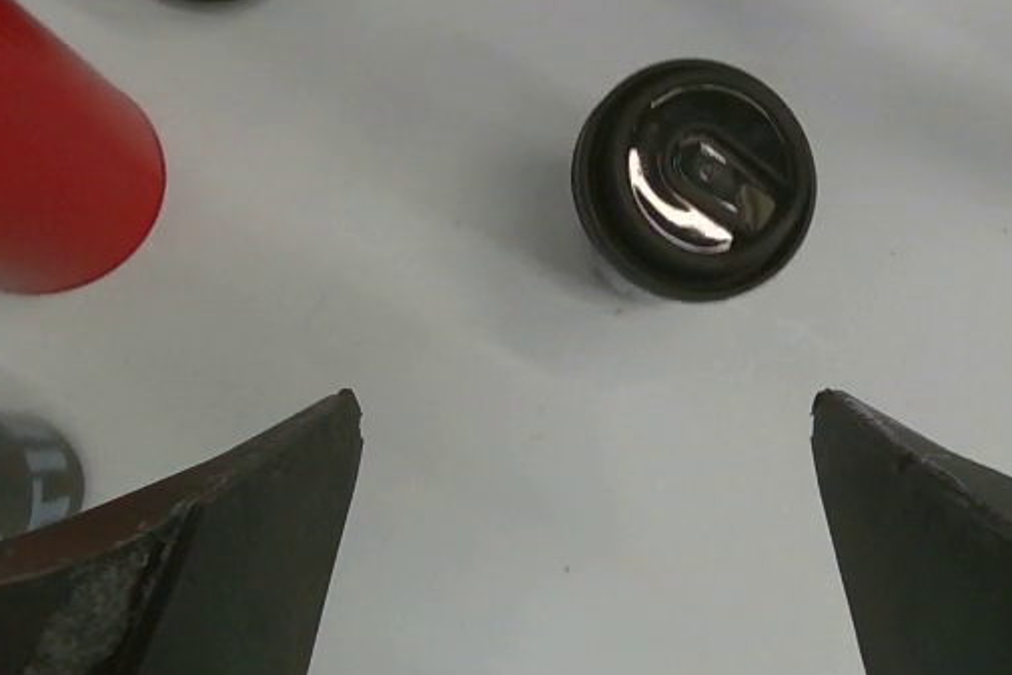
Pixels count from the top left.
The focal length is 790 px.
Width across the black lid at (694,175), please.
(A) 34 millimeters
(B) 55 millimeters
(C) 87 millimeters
C

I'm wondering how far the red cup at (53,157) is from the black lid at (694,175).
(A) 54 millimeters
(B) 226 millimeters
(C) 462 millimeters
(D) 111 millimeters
B

